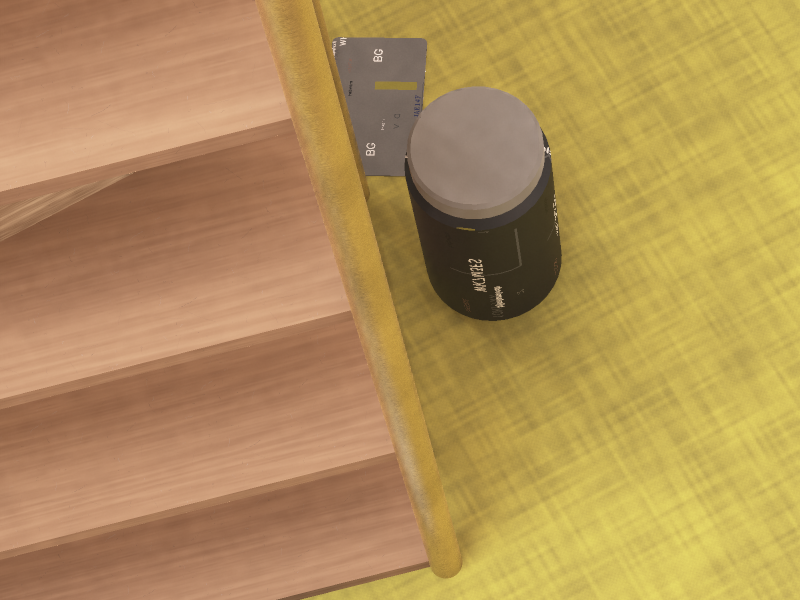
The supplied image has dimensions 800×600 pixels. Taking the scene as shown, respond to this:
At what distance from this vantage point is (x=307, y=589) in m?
1.329

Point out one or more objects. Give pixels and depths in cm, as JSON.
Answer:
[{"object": "card", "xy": [382, 96], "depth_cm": 144.6}]

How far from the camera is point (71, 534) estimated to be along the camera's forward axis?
1175mm

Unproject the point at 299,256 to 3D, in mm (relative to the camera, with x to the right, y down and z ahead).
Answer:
(-40, -17, 1032)

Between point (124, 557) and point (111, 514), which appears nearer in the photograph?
point (111, 514)

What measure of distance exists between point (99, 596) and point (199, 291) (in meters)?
0.355

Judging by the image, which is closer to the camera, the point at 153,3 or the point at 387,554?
the point at 153,3

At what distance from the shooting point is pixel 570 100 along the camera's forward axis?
1434 millimetres

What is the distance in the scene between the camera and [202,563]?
1.340 m

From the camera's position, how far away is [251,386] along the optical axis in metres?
1.194

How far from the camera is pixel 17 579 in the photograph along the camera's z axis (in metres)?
1.347

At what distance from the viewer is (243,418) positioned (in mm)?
1188

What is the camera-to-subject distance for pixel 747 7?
1.445 m

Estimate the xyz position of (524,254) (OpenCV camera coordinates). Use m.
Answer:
(0.063, -0.023, 1.315)

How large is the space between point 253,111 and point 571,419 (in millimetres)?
527

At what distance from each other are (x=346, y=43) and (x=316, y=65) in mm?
641

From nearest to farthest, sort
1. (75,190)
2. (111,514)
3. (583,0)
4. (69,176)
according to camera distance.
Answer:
(69,176), (75,190), (111,514), (583,0)

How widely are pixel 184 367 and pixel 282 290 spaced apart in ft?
0.609
